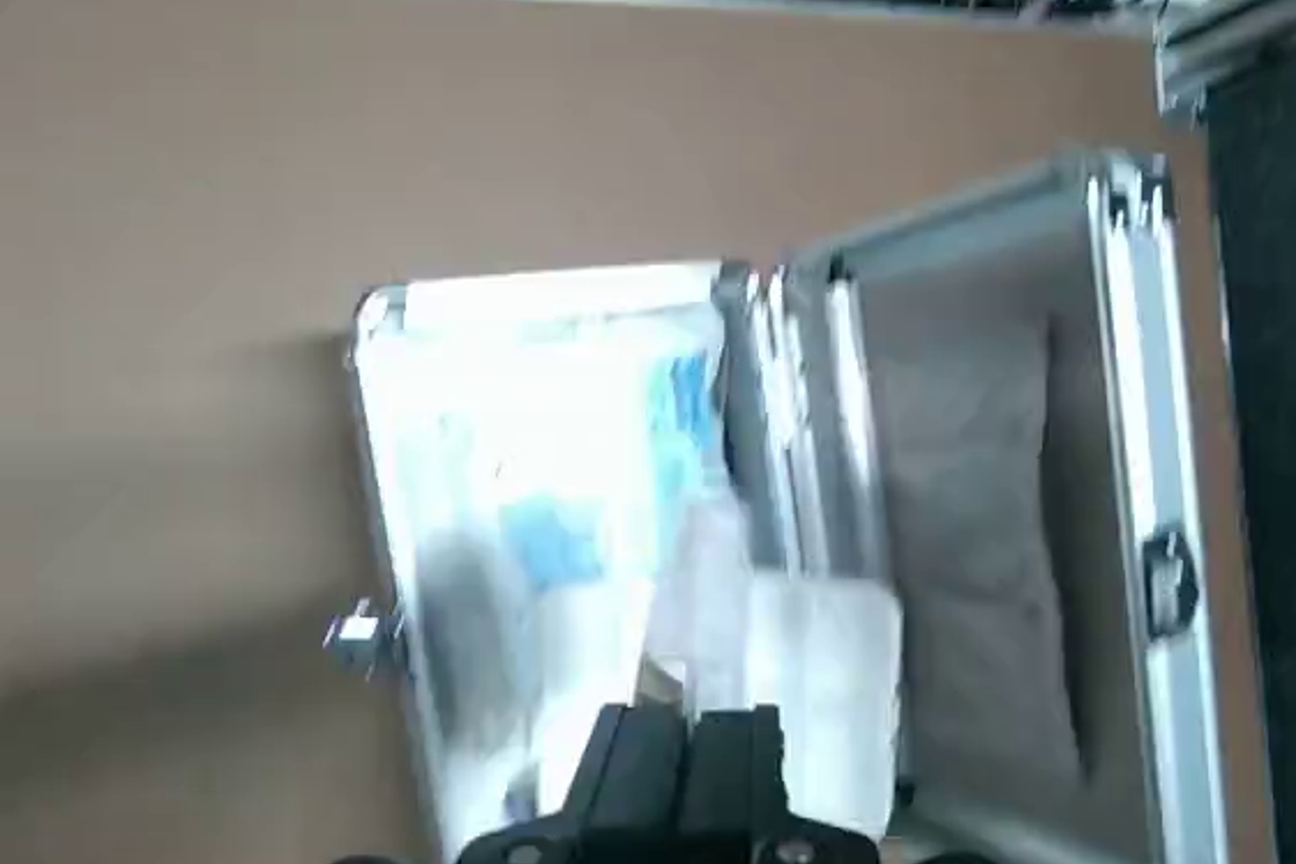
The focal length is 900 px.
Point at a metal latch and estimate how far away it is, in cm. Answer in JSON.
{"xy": [1170, 581], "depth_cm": 25.6}
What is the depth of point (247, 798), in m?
0.40
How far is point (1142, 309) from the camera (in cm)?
24.8
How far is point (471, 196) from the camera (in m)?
0.44
